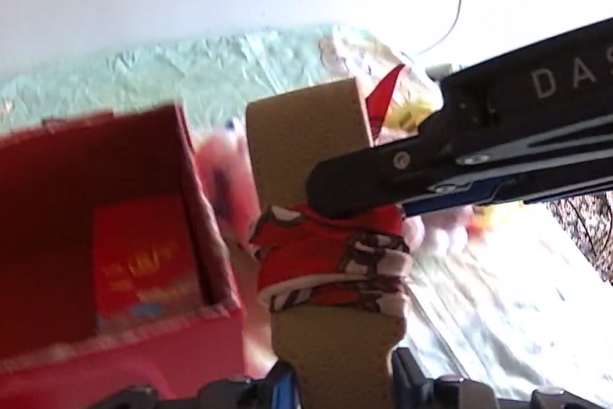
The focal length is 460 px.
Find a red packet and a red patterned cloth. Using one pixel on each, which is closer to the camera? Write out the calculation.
Red packet: at (140, 262), depth ≈ 32.8 cm
Red patterned cloth: at (334, 262), depth ≈ 12.8 cm
Depths: 12.8 < 32.8
Answer: red patterned cloth
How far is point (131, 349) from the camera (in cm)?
20.9
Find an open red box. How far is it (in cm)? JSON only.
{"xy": [36, 282], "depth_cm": 33.5}
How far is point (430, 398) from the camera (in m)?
0.105
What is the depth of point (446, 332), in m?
0.394
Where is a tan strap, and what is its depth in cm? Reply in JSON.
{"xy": [336, 366], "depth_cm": 13.1}
